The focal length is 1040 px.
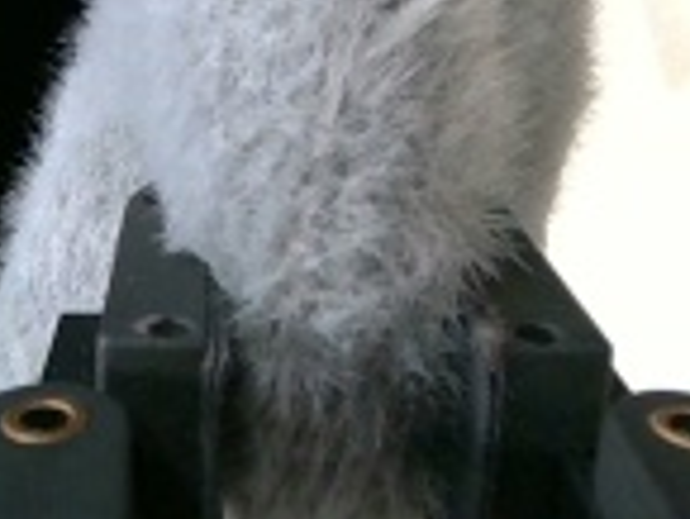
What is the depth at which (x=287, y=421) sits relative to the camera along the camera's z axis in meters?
0.086

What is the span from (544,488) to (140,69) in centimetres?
5.3

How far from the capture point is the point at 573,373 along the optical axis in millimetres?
79

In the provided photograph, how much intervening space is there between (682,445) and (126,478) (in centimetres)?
3.6

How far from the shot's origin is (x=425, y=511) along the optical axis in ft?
0.294

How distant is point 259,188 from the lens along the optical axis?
86mm

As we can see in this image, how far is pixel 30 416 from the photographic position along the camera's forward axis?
0.235 feet

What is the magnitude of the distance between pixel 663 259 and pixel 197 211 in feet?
0.684

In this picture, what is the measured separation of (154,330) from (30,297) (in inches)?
1.69

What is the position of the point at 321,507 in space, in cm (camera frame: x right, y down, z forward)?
(-0.2, 2.0, 8.8)

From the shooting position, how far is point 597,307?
28.3 centimetres

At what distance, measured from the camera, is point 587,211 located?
0.294m

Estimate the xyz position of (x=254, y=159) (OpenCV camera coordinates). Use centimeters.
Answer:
(-0.8, -0.8, 8.6)

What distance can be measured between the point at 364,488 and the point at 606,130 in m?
0.217

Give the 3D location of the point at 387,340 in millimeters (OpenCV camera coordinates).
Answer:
(3, 6, 84)

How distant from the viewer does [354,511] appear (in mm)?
88

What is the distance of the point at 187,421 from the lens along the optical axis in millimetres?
76
